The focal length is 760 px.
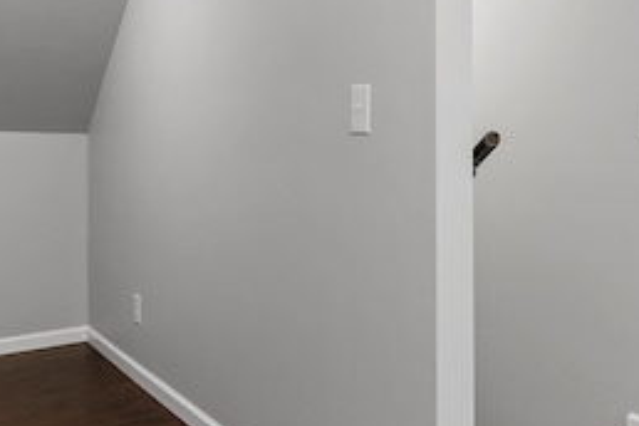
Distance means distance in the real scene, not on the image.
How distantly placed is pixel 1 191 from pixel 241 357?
213 centimetres

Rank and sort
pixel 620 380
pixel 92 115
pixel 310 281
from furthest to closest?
pixel 92 115
pixel 620 380
pixel 310 281

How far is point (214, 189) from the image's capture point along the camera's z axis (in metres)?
2.87

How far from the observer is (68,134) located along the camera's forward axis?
14.3ft

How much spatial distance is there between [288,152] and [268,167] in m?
0.14

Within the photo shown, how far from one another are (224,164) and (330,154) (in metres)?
0.73

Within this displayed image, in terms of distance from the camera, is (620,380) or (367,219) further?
(620,380)

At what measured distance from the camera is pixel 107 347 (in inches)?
164

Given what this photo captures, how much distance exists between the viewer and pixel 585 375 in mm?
2934

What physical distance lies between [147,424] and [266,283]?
102cm

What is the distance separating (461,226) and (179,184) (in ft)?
5.39

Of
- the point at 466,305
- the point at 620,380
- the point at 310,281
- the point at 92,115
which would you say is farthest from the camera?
the point at 92,115

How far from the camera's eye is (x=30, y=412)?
11.3 feet

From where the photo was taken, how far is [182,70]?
3.11 meters

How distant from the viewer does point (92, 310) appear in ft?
14.5

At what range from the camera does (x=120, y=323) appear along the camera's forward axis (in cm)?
398

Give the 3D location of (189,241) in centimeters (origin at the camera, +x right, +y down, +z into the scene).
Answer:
(-49, 10, 311)

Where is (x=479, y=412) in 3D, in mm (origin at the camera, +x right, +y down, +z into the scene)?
(739, 900, 3492)

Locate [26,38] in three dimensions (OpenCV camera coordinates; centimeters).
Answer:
(-134, -83, 373)

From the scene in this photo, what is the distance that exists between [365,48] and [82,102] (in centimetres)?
261

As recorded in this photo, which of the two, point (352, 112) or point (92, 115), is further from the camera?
point (92, 115)

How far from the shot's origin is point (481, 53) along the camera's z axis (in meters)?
3.33

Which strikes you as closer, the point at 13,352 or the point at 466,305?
the point at 466,305
